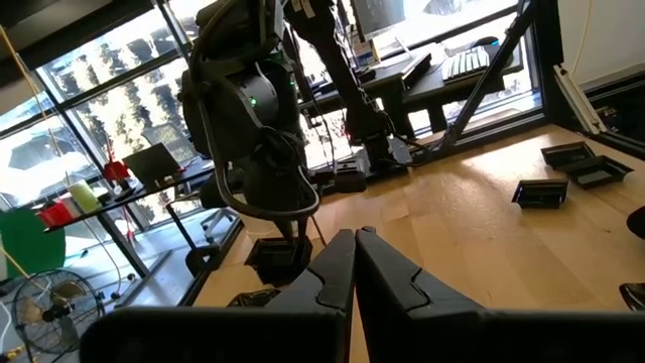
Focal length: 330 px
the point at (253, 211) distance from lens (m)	0.34
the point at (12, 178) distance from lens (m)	3.54
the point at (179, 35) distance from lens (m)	3.09
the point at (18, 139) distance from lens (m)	3.42
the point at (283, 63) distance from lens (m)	0.34
